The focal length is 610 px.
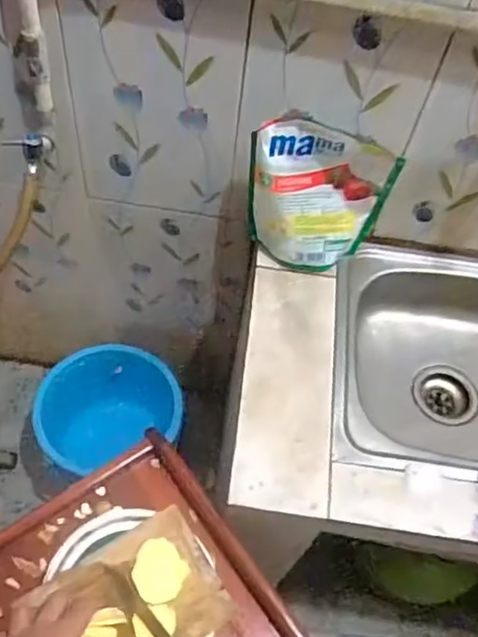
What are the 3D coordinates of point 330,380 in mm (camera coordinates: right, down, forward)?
(133, 91, 897)

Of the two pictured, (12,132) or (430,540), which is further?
(12,132)

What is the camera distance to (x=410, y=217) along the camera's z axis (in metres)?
0.998

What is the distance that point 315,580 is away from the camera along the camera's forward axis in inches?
53.54

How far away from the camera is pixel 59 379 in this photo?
125.1 cm

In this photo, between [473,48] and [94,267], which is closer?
[473,48]

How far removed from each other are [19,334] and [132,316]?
0.286 metres

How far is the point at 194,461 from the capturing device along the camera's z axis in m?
1.324

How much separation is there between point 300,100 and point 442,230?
325 millimetres

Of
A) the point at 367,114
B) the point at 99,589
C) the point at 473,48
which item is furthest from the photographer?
the point at 367,114

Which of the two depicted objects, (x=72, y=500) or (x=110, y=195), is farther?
(x=110, y=195)

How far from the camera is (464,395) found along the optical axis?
41.36 inches

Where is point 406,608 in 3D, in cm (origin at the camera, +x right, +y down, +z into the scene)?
(37.1, 64.3, 134.1)

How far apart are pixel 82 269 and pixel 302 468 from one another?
62.6 cm

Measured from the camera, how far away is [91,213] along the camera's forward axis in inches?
42.95

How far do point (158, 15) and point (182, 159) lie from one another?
226 mm

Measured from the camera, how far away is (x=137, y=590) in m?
0.572

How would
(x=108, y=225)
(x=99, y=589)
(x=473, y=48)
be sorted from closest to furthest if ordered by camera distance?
(x=99, y=589), (x=473, y=48), (x=108, y=225)

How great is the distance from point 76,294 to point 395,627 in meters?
1.001

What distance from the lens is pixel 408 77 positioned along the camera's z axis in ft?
2.656

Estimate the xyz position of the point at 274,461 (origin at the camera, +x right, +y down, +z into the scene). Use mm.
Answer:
(47, 192, 818)

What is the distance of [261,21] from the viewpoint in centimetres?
77.2

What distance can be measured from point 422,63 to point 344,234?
0.862 feet
